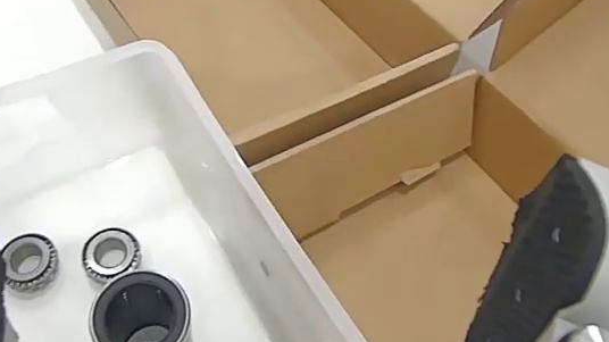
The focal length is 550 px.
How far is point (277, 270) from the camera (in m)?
0.293
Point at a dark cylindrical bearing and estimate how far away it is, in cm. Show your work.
Position in the image: (140, 315)
Endpoints: (93, 338), (190, 331)
Span in pixels = √((190 − 93)² + (338 − 331)²) = 97 px
Physical span ≈ 4.9 cm
Distance = focal length × physical span / span in pixels = 550 × 4.9 / 97 = 27.8 cm
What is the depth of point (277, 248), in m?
0.280
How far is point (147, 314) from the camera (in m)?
0.303
